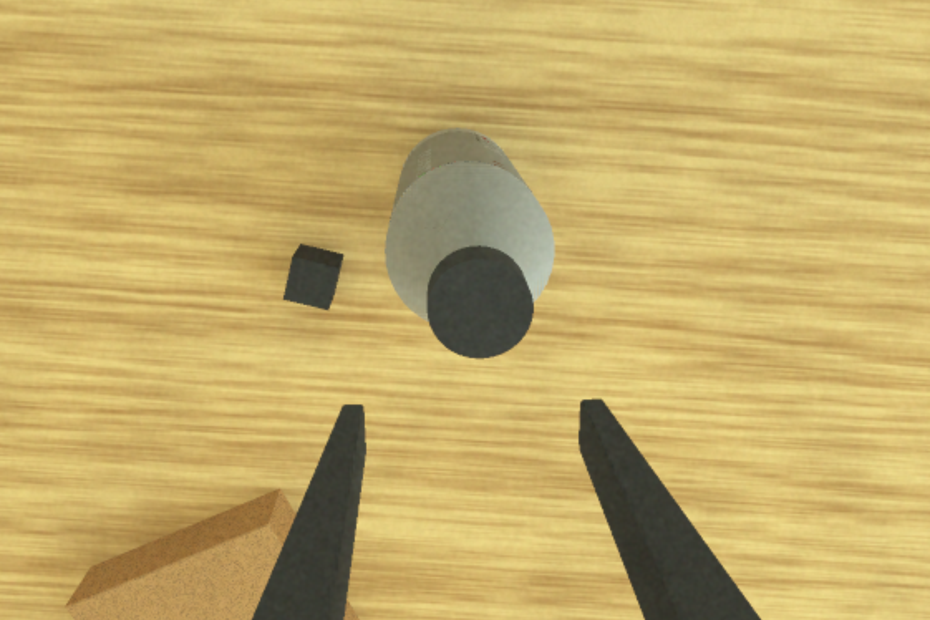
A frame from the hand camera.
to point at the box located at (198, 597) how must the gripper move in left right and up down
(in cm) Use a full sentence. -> For the TCP to aim directly at the box located at (198, 597), the required in-plane correction is 14.1 cm left and 22.1 cm down.
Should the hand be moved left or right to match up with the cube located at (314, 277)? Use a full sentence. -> To reach the cube located at (314, 277), the hand has to go left.
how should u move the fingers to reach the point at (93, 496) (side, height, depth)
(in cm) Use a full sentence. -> The displacement from the fingertips to the point at (93, 496) in the end-effector frame is 21.2 cm left, 17.9 cm down and 21.1 cm forward.
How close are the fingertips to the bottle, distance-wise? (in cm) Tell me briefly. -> Straight-line range from the fingertips to the bottle: 7.1 cm.
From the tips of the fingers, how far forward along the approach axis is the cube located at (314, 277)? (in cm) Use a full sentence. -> To be level with the cube located at (314, 277), the gripper must still advance 18.7 cm.
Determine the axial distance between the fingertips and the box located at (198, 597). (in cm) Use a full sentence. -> Ignoring sideways offset, the box located at (198, 597) is ahead of the fingertips along the gripper's pointing direction by 17.6 cm.
